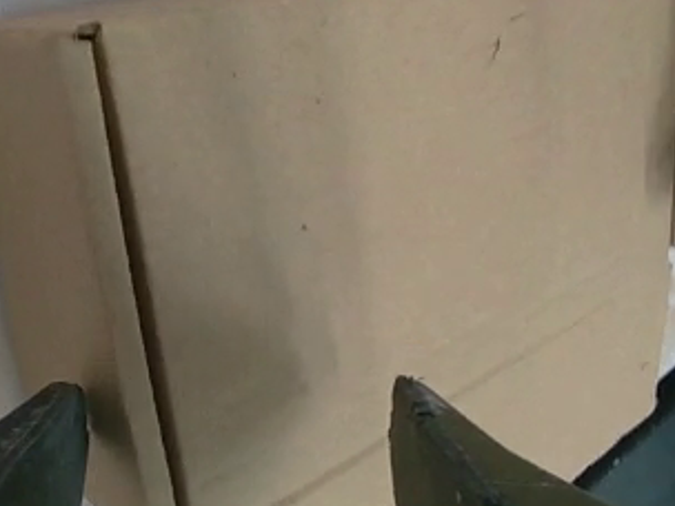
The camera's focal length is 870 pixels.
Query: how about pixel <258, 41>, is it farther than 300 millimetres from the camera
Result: No
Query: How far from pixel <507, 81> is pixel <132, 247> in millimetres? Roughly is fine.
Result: Approx. 94 millimetres
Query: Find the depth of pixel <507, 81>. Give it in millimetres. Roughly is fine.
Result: Approx. 187 millimetres
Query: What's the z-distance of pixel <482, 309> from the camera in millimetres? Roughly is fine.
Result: Approx. 194 millimetres
